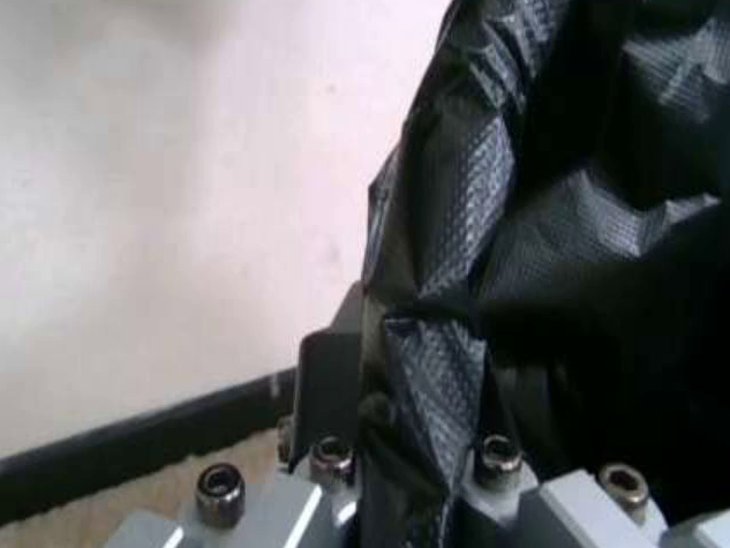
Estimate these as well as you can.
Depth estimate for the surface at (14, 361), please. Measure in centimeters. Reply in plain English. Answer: I'd estimate 36.8 cm.
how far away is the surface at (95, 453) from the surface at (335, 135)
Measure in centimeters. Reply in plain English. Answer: Approximately 26.9 cm.
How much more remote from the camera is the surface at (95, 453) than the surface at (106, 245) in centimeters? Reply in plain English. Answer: by 6.3 cm
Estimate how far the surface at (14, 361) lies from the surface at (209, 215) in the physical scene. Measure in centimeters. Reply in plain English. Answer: The distance is about 15.2 cm.
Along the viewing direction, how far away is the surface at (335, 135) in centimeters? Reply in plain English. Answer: Maybe 44.5 cm.
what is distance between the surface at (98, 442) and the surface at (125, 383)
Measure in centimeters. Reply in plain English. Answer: 4.3 cm
